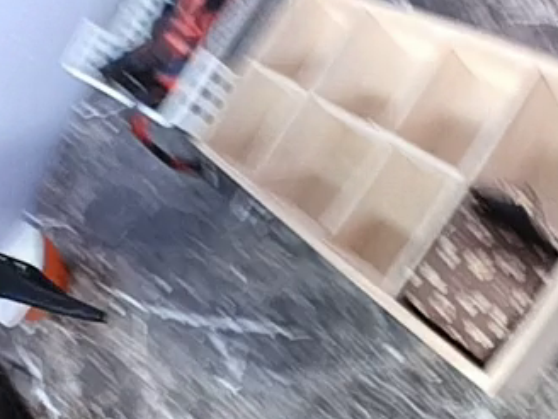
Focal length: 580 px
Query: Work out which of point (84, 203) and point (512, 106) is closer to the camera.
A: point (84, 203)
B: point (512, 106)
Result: B
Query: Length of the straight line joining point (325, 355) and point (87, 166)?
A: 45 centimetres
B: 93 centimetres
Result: A
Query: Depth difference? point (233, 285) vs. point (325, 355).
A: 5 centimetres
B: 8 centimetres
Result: B
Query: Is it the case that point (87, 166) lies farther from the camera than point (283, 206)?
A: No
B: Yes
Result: B
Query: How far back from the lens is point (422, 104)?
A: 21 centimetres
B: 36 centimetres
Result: B
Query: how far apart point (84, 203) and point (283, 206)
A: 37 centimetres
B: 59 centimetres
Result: A
